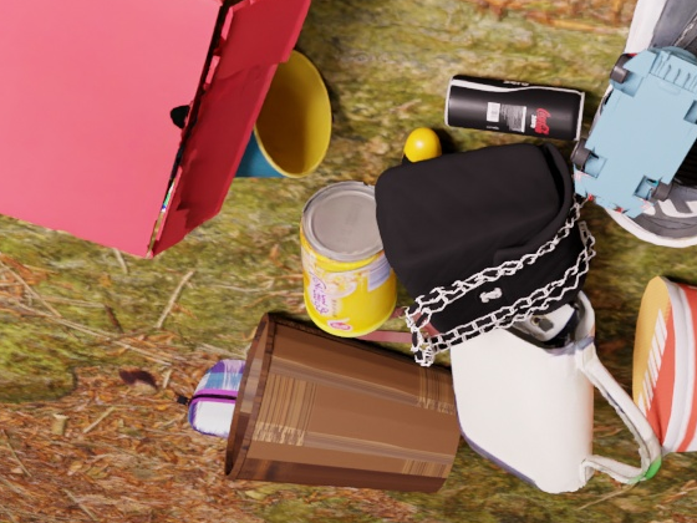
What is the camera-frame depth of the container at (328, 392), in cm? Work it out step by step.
Edge pixels: (226, 438), (460, 438)
Real size parallel to the image plane ≈ 19.1 cm
Size in the image = 460 − 226 = 234 px
Focal length ≈ 1140 px
Depth = focal length × real size / size in the image = 1140 × 19.1 / 234 = 93.1 cm
